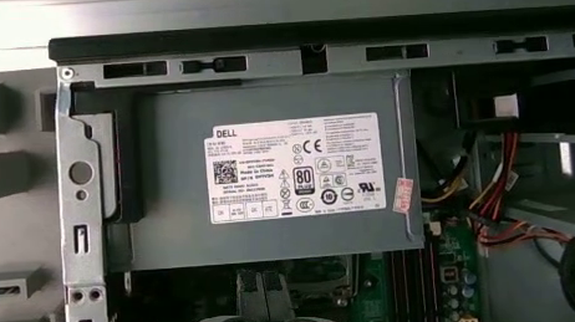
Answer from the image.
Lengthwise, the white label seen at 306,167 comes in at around 7.7 cm.
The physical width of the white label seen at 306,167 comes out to 4.2 cm.
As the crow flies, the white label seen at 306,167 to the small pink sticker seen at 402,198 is 4.5 cm.
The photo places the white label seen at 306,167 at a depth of 21.7 cm.
